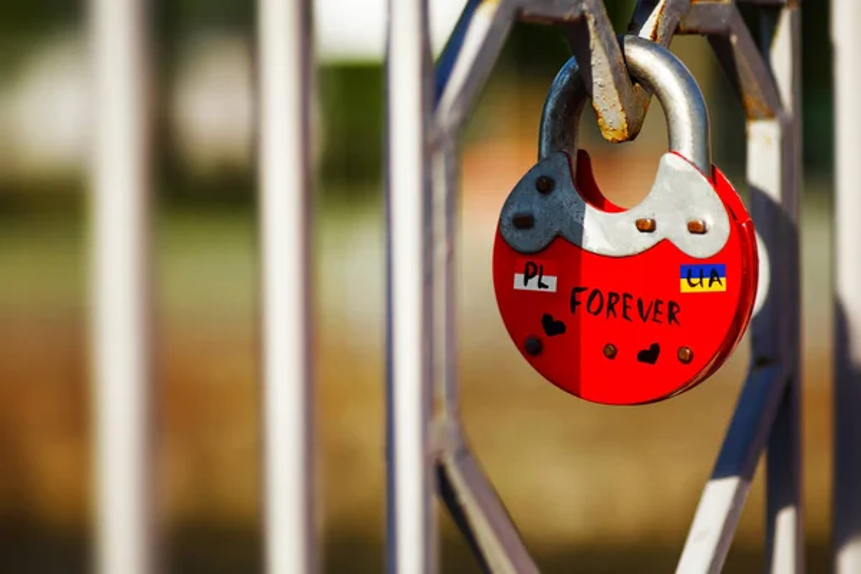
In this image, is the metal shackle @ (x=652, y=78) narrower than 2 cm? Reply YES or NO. NO
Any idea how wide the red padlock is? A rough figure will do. The breadth of the red padlock is about 8 cm.
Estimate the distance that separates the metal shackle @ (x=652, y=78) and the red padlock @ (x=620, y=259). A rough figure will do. Taking depth into account, the metal shackle @ (x=652, y=78) and the red padlock @ (x=620, y=259) are 6 cm apart.
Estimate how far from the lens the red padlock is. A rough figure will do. Seen from the camera, the red padlock lies at a depth of 63 cm.
